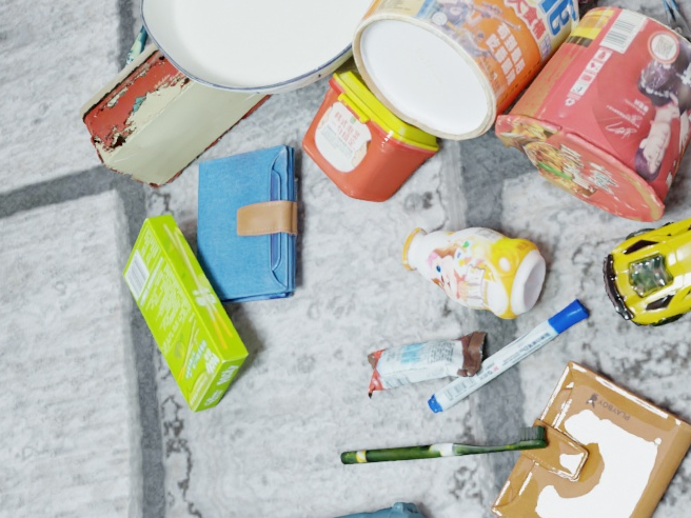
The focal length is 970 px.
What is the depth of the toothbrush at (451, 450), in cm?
74.7
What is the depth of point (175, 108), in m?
0.824
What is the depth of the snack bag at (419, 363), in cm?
77.0
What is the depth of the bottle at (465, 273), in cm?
75.1
